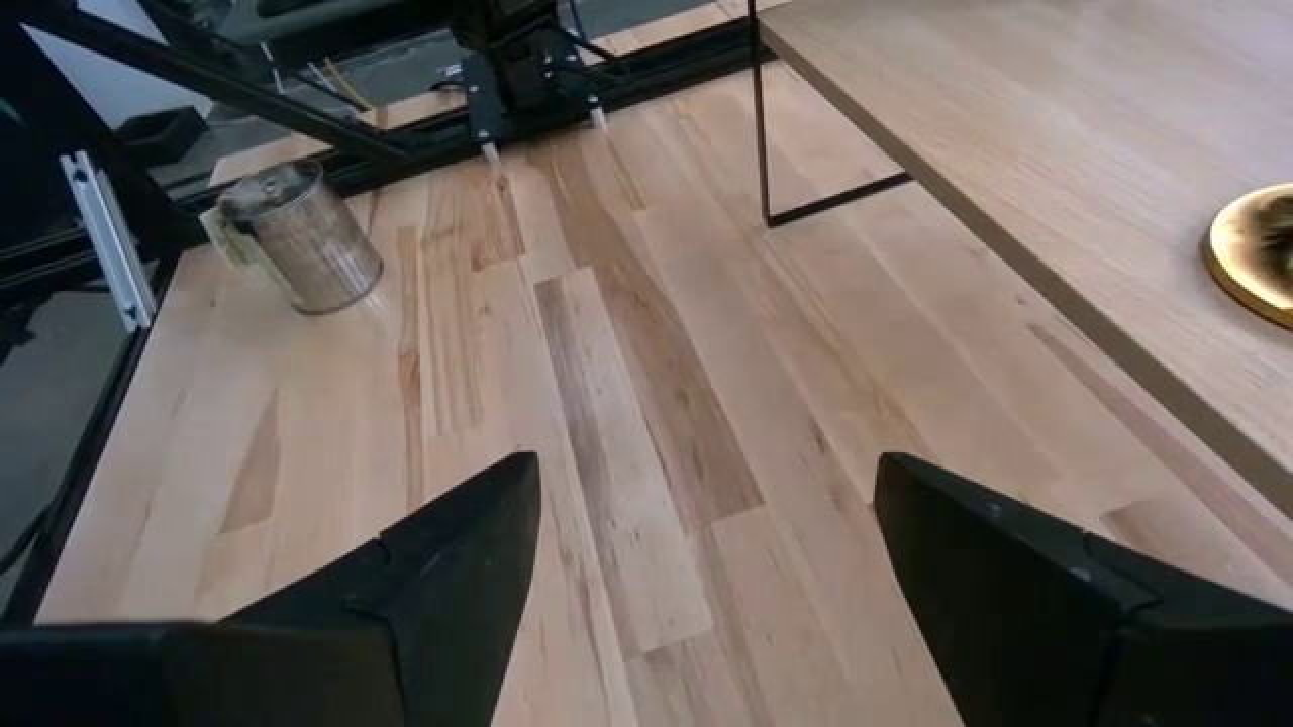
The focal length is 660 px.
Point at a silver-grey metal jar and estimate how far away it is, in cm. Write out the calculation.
Pixel: (279, 204)
Endpoints: (268, 263), (344, 206)
Apparent span = √((344 - 268)² + (263 - 206)²) = 95 px
Physical span ≈ 6.8 cm
Depth = focal length × physical span / apparent span = 660 × 6.8 / 95 = 47.2 cm
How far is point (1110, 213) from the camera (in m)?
0.216
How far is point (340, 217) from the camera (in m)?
0.496
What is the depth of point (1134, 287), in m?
0.194
